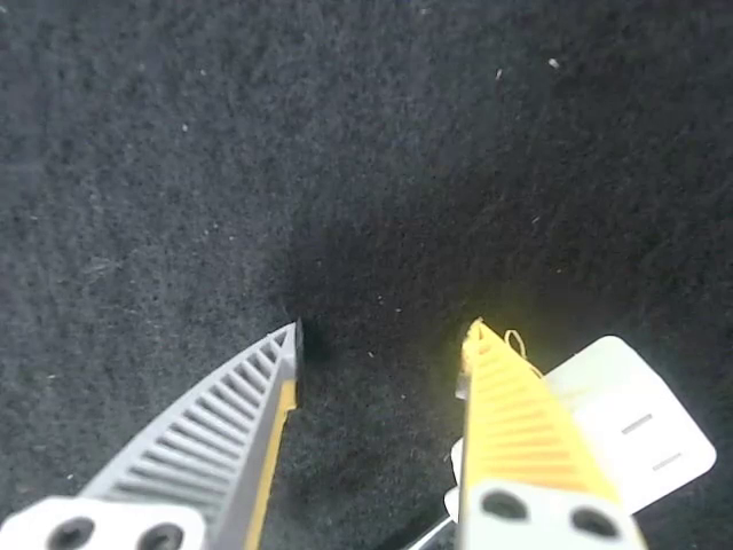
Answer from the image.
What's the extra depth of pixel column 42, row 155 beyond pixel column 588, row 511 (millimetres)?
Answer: 46 millimetres, approximately.
